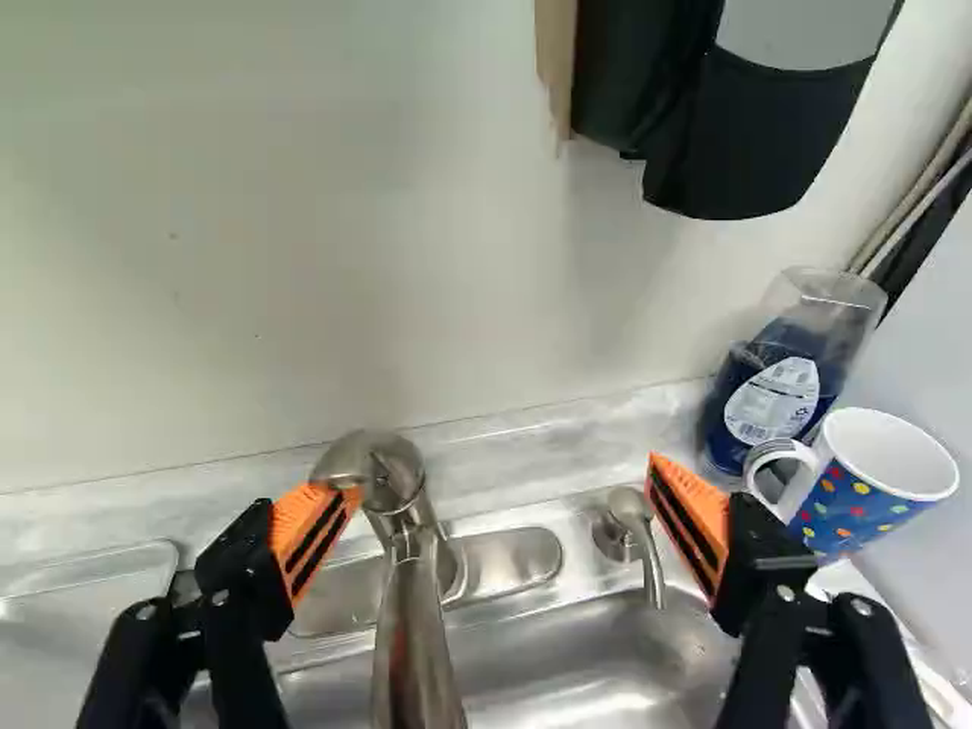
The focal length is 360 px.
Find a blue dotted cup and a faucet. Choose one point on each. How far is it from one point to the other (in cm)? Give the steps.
Blue dotted cup: pixel (872, 471), depth ≈ 26.4 cm
Faucet: pixel (413, 676), depth ≈ 13.5 cm
Difference in the image plane ≈ 31.2 cm
Depth difference = 26.4 - 13.5 = 12.9 cm
Straight-line distance = √(difference in the image plane² + depth difference²) = √(31.2² + 12.9²) = 33.8 cm
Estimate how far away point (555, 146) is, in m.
0.22
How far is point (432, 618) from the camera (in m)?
0.16
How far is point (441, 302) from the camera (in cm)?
27.8
